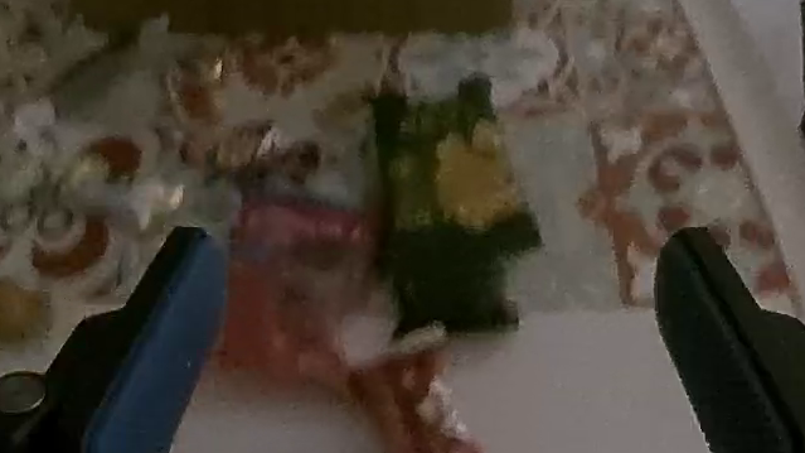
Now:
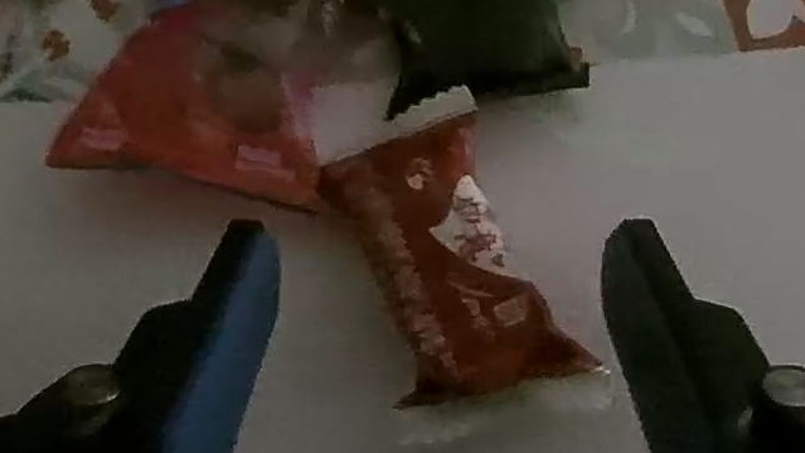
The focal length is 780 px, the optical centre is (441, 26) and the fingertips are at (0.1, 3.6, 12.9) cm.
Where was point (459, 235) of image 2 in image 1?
[431, 412]
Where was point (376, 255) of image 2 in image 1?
[381, 423]
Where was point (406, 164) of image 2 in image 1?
[401, 370]
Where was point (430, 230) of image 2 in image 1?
[414, 408]
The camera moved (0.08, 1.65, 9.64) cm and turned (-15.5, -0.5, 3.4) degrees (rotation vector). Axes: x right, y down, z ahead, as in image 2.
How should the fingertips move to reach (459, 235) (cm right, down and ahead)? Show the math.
Same point in image 1: (431, 412)
Lens distortion: too large to triangulate
Depth ≈ 12.1 cm
Right of the camera = (x - centre x) · depth / focal length = (459 - 441) · 12.1 / 780 = 0.3 cm
Down from the camera = (y - centre y) · depth / focal length = (235 - 26) · 12.1 / 780 = 3.2 cm
From the fingertips = (right, down, depth) - fingertips = (0.3, 3.2, 12.1) - (0.1, 3.6, 12.9) = (0.2, -0.4, -0.8) cm
Between the fingers? yes
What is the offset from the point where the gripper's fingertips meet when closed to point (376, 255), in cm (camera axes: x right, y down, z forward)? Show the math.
Same point in image 1: (381, 423)
Lens distortion: too large to triangulate
Depth ≈ 12.6 cm
Right of the camera = (x - centre x) · depth / focal length = (376 - 441) · 12.6 / 780 = -1.1 cm
Down from the camera = (y - centre y) · depth / focal length = (255 - 26) · 12.6 / 780 = 3.7 cm
From the fingertips = (right, down, depth) - fingertips = (-1.1, 3.7, 12.6) - (0.1, 3.6, 12.9) = (-1.2, 0.1, -0.3) cm
Between the fingers? yes
